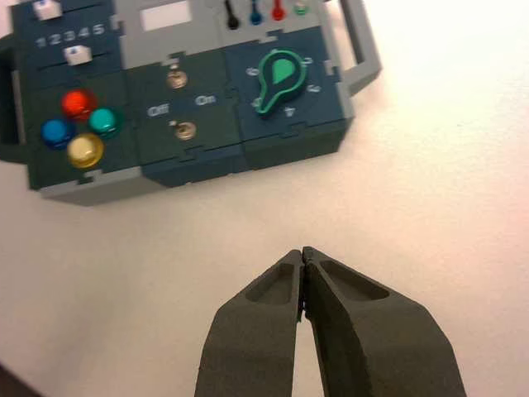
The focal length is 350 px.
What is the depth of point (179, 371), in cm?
38.6
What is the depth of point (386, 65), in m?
0.428
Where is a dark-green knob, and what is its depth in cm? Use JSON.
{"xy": [278, 76], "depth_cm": 31.5}
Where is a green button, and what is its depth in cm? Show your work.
Pixel: (103, 121)
Endpoints: (91, 127), (115, 115)
Span in pixels = sqrt((115 - 91)^2 + (127 - 115)^2) = 27 px
Physical span: about 2.4 cm
Depth = focal length * physical span / span in pixels = 350 * 2.4 / 27 = 31.1 cm
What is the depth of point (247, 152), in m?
0.332
